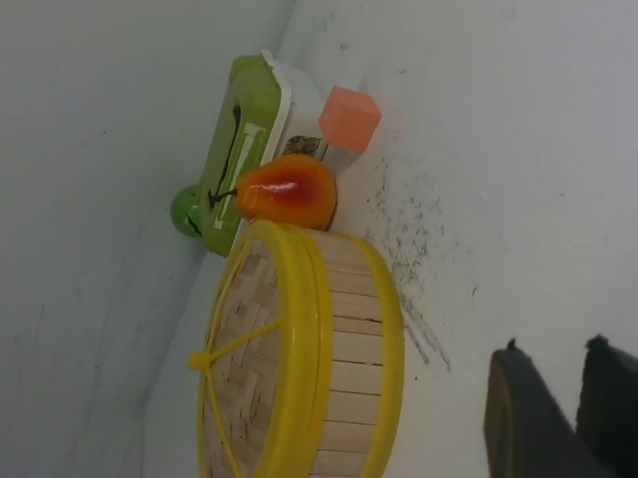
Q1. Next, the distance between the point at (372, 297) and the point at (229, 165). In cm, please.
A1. 21.3 cm.

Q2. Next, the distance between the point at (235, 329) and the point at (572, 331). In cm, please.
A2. 25.7 cm.

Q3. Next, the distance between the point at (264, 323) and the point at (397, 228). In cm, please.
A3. 11.8 cm.

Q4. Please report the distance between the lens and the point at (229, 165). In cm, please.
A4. 55.4 cm.

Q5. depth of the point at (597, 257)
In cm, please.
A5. 27.7 cm.

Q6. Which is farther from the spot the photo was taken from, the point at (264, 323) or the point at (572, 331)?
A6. The point at (264, 323).

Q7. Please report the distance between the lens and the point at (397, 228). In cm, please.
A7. 43.9 cm.

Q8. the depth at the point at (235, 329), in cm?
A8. 46.3 cm.

